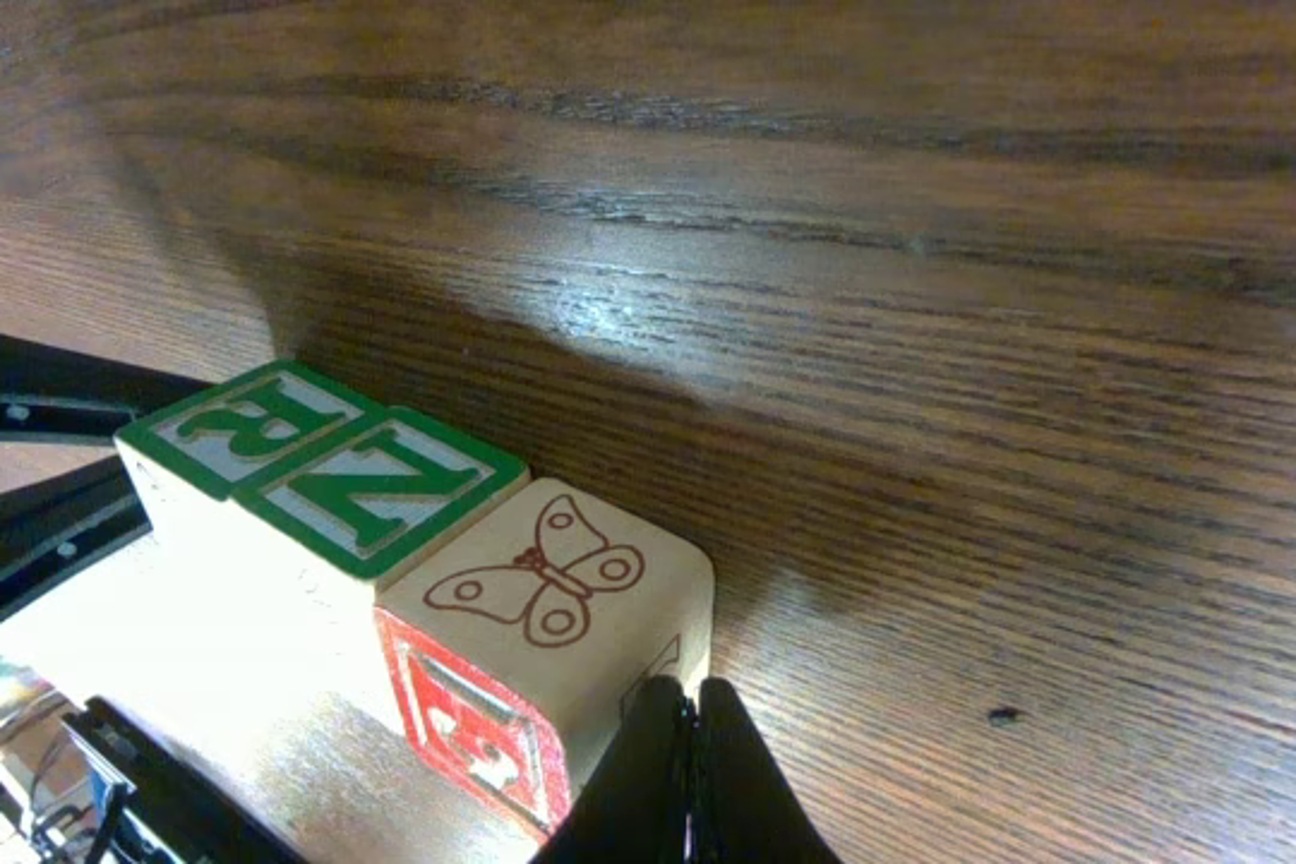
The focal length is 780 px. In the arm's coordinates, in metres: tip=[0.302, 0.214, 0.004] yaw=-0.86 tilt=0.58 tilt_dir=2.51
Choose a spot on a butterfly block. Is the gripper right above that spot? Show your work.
Butterfly block: pixel (555, 610)
Going straight down, the gripper lands at: (741, 641)
Gap right in the picture: about -0.015 m
Gap up in the picture: about 0.014 m
Picture right, in the arm's axes = (cos(yaw), sin(yaw)) = (cos(-0.86), sin(-0.86)) = (0.652, -0.758)
Picture up, in the arm's axes = (-sin(yaw), cos(yaw)) = (0.758, 0.652)
Move = gap right * picture right + gap up * picture up = -0.015 * (0.652, -0.758) + 0.014 * (0.758, 0.652) = (0.001, 0.020) m
Target = tip + move = (0.302, 0.214) + (0.001, 0.020) = (0.303, 0.234) m
Length of the move = sqrt(0.001^2 + 0.020^2) = 0.02002 m
Lined up (within 0.02 m)? 0.02002 >= 0.02, so no
